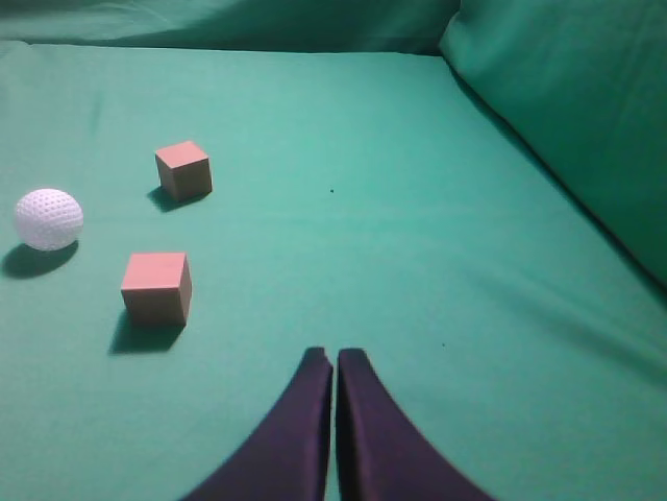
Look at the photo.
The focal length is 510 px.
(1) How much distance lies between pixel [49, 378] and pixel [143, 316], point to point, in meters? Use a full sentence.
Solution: The real-world distance between pixel [49, 378] and pixel [143, 316] is approximately 0.054 m.
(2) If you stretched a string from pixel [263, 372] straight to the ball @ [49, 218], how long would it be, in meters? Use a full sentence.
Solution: The actual distance between pixel [263, 372] and the ball @ [49, 218] is close to 0.169 m.
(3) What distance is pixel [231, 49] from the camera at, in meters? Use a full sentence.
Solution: From where the picture was taken, pixel [231, 49] is about 0.679 m away.
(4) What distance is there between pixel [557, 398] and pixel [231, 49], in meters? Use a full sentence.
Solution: Between pixel [557, 398] and pixel [231, 49], the distance is 0.583 m.
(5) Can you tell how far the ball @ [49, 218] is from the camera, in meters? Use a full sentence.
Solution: Measured from the camera, the ball @ [49, 218] is 0.321 m away.
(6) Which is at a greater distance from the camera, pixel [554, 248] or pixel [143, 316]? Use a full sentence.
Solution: Checking pixel [554, 248] against pixel [143, 316], the farther from the camera turns out to be pixel [554, 248].
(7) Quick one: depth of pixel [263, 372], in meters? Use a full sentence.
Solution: From where the picture was taken, pixel [263, 372] is about 0.273 m away.
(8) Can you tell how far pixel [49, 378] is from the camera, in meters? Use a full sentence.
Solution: From where the picture was taken, pixel [49, 378] is about 0.266 m away.
